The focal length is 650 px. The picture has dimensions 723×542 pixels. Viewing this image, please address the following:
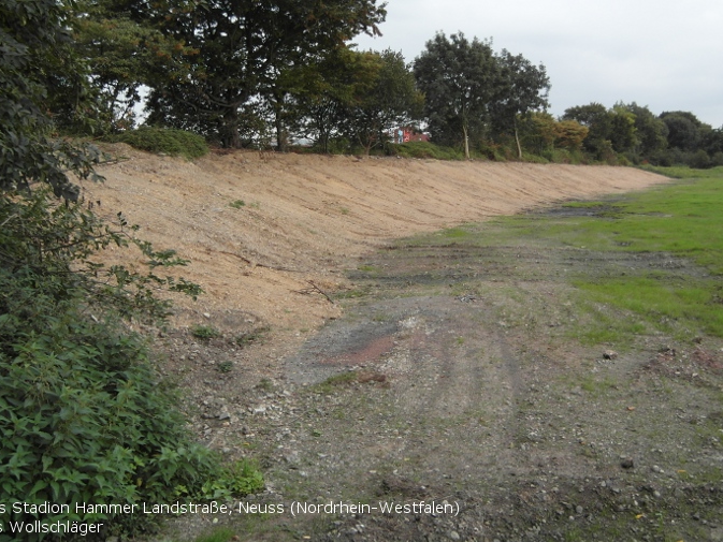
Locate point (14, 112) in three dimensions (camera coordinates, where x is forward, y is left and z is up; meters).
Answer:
(4.81, 2.48, 1.14)

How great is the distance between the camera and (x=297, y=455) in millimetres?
5098

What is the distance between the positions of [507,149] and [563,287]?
41147 millimetres

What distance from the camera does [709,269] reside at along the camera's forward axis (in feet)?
39.4

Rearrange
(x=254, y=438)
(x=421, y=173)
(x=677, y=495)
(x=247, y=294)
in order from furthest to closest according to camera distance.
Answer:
(x=421, y=173) → (x=247, y=294) → (x=254, y=438) → (x=677, y=495)

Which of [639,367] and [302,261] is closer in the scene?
[639,367]

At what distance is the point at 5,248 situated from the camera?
5.39 metres

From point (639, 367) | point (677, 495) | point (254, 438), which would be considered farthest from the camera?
point (639, 367)

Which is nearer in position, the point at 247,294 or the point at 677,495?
the point at 677,495

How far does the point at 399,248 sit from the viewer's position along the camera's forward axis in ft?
53.2

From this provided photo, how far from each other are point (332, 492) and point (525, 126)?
5205 centimetres

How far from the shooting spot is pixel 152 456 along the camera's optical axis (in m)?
4.36

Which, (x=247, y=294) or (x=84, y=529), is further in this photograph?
(x=247, y=294)

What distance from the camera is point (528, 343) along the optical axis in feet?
25.5

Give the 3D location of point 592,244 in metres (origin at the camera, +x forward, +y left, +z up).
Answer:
(16.18, -5.84, 0.68)

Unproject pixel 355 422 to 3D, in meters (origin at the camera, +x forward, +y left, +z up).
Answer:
(5.74, 0.05, -1.33)

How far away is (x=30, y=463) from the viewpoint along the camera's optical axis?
143 inches

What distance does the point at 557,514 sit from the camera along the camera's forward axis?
13.7ft

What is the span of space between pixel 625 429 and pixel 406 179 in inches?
919

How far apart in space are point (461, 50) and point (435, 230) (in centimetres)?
2588

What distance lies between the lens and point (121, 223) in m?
5.48

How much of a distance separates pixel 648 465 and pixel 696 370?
251 centimetres

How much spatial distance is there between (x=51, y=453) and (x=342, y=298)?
701 centimetres
